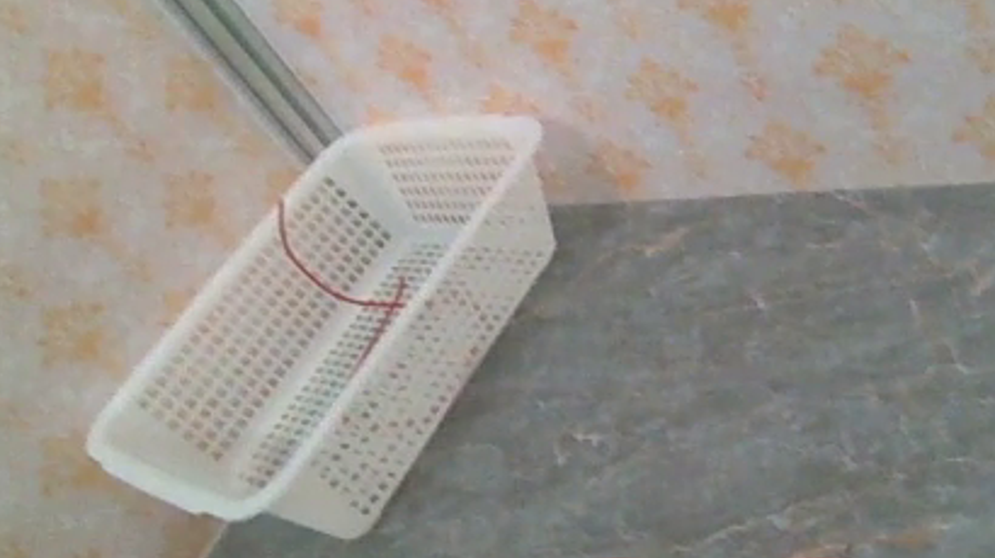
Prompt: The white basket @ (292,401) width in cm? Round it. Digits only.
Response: 35

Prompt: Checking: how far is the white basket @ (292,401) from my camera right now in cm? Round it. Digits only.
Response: 78

